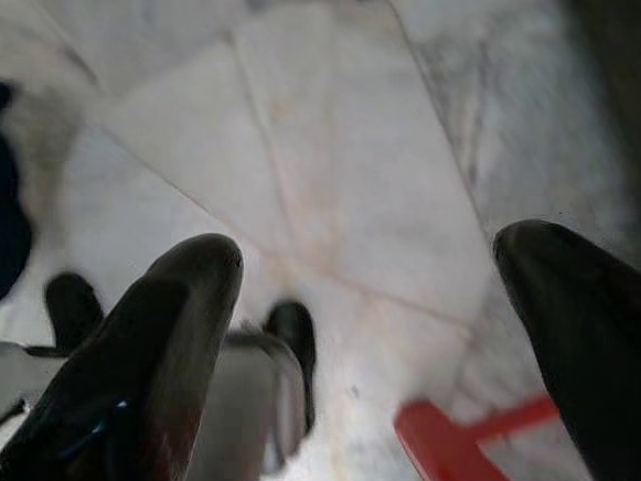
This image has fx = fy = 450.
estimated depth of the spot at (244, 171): 59.6 centimeters
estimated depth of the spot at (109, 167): 59.4 centimeters
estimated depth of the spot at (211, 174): 59.6 centimeters
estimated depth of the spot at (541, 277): 8.4 centimeters
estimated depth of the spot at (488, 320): 60.2 centimeters
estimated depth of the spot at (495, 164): 60.0 centimeters
